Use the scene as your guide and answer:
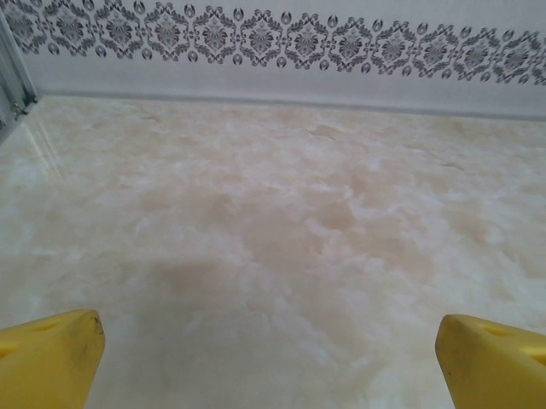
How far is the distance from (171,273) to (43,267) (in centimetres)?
10.0

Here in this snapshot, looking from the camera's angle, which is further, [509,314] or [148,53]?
[148,53]

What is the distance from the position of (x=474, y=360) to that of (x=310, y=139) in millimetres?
351

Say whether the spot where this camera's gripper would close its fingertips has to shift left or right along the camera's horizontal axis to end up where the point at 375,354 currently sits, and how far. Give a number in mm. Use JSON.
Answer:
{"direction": "right", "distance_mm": 75}

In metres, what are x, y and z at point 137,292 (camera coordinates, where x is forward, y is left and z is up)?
(0.252, 0.098, -0.064)

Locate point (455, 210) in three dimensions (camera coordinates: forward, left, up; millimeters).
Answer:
(343, -194, -3)

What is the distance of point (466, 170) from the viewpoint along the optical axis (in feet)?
1.280

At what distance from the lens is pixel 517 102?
51.3cm

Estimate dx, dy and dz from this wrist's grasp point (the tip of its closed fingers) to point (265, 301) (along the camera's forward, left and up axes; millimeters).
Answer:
(162, 2, -37)

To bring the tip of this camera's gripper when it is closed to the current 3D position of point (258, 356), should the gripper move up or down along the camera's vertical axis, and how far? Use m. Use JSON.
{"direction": "down", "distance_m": 0.067}

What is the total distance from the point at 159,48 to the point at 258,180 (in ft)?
0.794

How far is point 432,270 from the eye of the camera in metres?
0.287

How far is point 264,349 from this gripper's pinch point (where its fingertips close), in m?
0.150

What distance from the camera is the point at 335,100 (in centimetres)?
49.8

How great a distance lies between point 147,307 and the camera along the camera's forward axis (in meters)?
0.245

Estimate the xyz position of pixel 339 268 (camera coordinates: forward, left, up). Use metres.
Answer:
(0.281, -0.061, -0.052)

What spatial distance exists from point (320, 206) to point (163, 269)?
15.7 centimetres

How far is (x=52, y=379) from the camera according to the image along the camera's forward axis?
0.075 metres

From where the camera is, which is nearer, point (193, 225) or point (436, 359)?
point (436, 359)

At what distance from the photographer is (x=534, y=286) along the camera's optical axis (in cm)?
28.3

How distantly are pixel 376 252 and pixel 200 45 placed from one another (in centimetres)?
34.5

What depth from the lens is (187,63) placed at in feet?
1.493

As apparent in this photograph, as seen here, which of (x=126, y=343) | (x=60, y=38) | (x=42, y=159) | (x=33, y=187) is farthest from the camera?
(x=60, y=38)

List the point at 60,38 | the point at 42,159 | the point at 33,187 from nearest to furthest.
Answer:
the point at 33,187
the point at 42,159
the point at 60,38

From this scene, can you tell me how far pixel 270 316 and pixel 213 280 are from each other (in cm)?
5.3

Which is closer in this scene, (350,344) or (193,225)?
(350,344)

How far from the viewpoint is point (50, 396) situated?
7.4 cm
